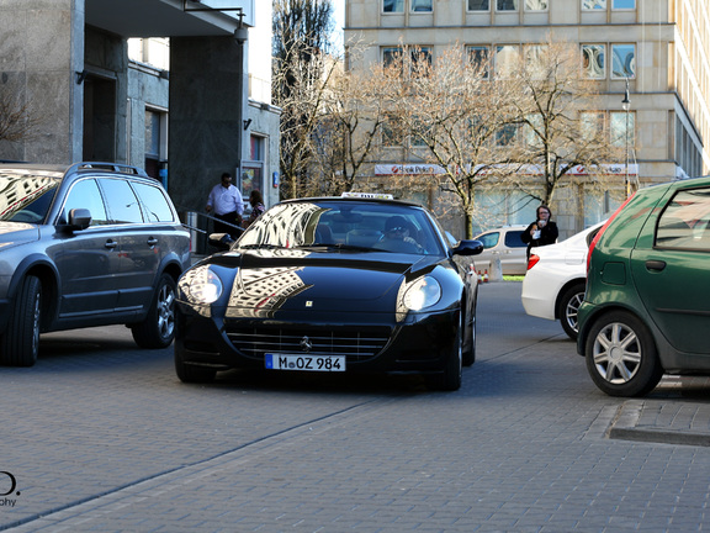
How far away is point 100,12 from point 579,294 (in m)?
14.5

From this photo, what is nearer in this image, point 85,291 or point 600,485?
point 600,485

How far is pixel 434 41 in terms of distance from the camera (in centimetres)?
7180

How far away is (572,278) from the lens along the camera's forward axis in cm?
1512

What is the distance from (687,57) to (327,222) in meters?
72.5

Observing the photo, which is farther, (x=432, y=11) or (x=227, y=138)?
(x=432, y=11)

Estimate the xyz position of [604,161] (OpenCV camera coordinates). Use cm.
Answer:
(1143, -482, 5746)

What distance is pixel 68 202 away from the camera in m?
11.2

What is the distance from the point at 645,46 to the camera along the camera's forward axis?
229 feet

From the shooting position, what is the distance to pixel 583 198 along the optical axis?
6487 centimetres

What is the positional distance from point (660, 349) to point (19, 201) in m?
5.66

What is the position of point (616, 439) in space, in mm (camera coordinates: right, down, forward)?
(1572, 1040, 7535)

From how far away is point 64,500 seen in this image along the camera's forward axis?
17.6 ft

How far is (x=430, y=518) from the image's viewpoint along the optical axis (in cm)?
522

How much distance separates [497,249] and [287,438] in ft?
94.0

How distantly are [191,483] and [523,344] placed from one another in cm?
913

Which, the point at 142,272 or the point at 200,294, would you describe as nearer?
the point at 200,294

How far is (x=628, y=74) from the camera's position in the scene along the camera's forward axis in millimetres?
69339

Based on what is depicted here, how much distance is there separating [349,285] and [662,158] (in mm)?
62442

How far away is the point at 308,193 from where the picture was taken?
57638 millimetres

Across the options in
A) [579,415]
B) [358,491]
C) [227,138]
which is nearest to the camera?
[358,491]

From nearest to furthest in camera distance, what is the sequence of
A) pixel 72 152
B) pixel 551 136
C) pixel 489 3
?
pixel 72 152 → pixel 551 136 → pixel 489 3

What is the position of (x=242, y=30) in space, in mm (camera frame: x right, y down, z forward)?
(-2537, -5309, 28148)
